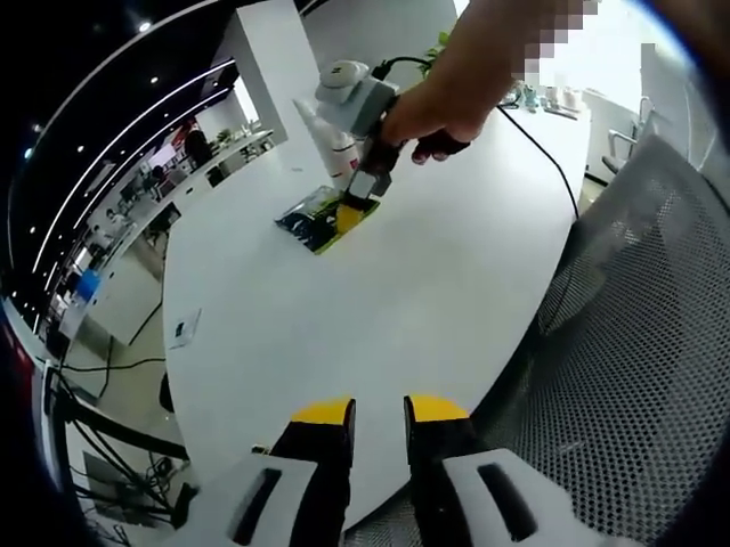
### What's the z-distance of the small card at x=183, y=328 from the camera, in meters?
0.278

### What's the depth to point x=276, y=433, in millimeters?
164

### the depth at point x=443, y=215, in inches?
11.1

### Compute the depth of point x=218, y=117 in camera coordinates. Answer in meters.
3.557

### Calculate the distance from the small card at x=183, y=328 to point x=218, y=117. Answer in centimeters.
610.2

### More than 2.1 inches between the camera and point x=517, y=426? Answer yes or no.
Yes

